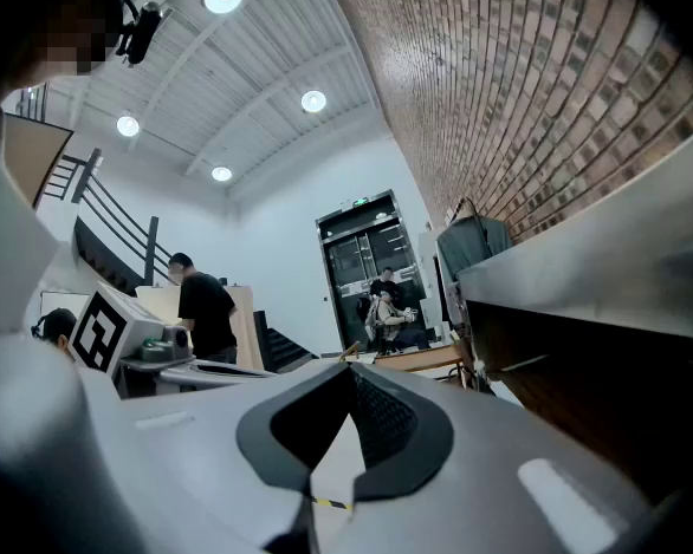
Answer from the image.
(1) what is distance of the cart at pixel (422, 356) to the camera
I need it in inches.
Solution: Around 40.0 inches
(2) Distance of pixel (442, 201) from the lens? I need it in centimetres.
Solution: Around 199.6 centimetres
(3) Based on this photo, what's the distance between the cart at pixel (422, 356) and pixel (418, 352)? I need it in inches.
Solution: Around 3.3 inches
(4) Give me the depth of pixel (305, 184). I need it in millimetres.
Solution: Around 4244 millimetres
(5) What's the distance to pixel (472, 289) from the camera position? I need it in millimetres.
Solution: Around 369 millimetres
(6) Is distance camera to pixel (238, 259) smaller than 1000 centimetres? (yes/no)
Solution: Yes
